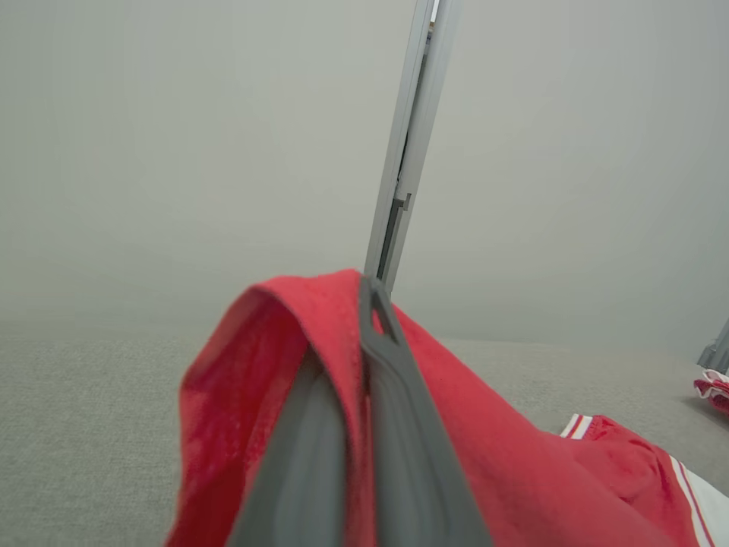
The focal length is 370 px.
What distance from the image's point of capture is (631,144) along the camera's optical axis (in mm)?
748

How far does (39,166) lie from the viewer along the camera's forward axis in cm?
54.5

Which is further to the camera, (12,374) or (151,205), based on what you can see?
(151,205)

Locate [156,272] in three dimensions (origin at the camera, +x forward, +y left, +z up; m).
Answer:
(0.653, 0.365, 0.002)

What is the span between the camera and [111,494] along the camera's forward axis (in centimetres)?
22.8

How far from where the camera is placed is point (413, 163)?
691 millimetres

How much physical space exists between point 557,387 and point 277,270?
0.47 metres

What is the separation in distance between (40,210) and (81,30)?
0.914ft

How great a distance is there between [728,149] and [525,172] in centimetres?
50.5

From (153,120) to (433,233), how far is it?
524 millimetres

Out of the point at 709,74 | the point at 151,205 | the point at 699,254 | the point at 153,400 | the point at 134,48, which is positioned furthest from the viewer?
the point at 699,254

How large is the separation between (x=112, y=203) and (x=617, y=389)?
76.5 cm

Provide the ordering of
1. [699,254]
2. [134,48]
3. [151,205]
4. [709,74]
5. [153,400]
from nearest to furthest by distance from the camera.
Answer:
[153,400]
[134,48]
[151,205]
[709,74]
[699,254]

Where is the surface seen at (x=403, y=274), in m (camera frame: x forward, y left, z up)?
(0.776, -0.082, -0.002)

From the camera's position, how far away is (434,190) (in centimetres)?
71.9

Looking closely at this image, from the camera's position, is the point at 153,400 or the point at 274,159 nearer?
the point at 153,400

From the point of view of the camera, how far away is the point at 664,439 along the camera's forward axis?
1.182ft

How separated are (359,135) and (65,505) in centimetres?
59.3

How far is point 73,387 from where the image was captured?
12.08 inches

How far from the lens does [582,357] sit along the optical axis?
0.49m

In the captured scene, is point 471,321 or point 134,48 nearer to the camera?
point 134,48

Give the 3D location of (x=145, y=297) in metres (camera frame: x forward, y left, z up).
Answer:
(0.667, 0.393, -0.043)

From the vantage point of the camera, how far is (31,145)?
53.0cm
